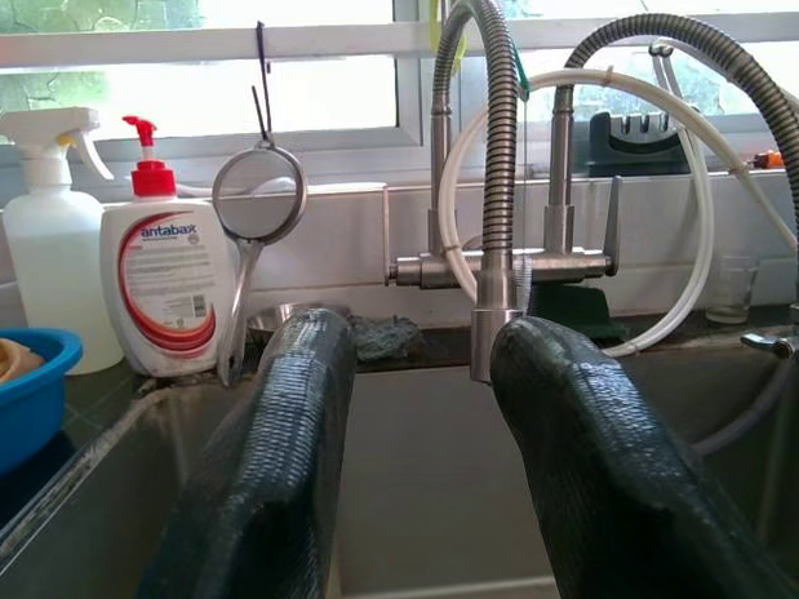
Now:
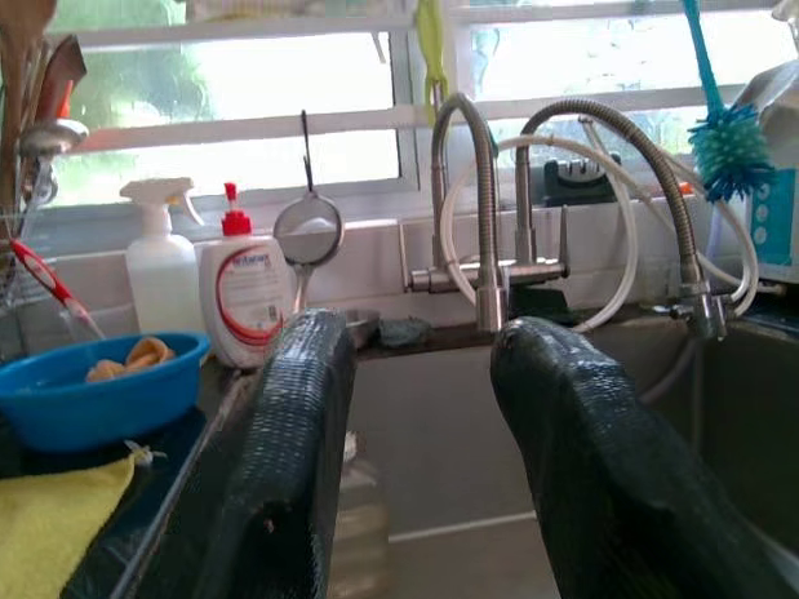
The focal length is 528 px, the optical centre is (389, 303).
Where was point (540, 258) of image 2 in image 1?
[577, 248]
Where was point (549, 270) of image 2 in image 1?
[588, 264]
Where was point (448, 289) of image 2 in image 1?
[445, 284]
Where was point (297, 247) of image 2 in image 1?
[241, 215]
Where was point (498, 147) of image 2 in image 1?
[529, 85]
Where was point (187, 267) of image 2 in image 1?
[89, 237]
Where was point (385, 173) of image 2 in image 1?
[376, 120]
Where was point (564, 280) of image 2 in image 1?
[609, 280]
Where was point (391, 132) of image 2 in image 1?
[388, 61]
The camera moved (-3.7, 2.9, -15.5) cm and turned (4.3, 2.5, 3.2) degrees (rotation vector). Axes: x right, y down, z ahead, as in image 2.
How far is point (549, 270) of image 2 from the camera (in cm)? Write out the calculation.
Same point in image 1: (588, 264)
Lens distortion: small
Without the rotation = (588, 264) rotated by (-4.3, -2.5, -3.2) degrees = (560, 294)
Parallax in y = 294 - 270 = 24 px
Pixels from centre = 294 - 303 = -9 px
Depth = (focal length * move down - pixels from centre * move ahead) / parallax = (528 * 2.9 - (-9) * (-15.5)) / 24 = (1531.2 - 139.5) / 24 = 1391.7 / 24 = 58.0 cm
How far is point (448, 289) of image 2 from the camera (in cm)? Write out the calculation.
Same point in image 1: (445, 284)
Lens distortion: small
Without the rotation = (445, 284) rotated by (-4.3, -2.5, -3.2) degrees = (422, 321)
Parallax in y = 321 - 289 = 32 px
Pixels from centre = 321 - 303 = 18 px
Depth = (focal length * move down - pixels from centre * move ahead) / parallax = (528 * 2.9 - 18 * (-15.5)) / 32 = (1531.2 - (-279)) / 32 = 1810.2 / 32 = 56.6 cm
